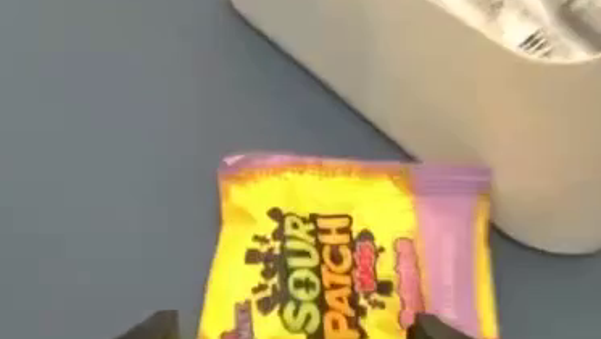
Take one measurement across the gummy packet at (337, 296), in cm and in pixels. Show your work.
Actual size ≈ 7.9 cm
Edge pixels: (208, 285), (494, 311)
Size in pixels = √((494 - 208)² + (311 - 285)²) = 287 px
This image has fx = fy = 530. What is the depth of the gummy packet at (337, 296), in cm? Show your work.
Distance from the camera = focal length × actual size / size in pixels = 530 × 7.9 / 287 = 14.6 cm
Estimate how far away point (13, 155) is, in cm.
17.6
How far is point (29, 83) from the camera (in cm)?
19.6
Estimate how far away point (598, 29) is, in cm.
18.1
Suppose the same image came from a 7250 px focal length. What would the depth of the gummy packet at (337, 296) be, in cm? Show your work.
Distance from the camera = focal length × actual size / size in pixels = 7250 × 7.9 / 287 = 199.6 cm
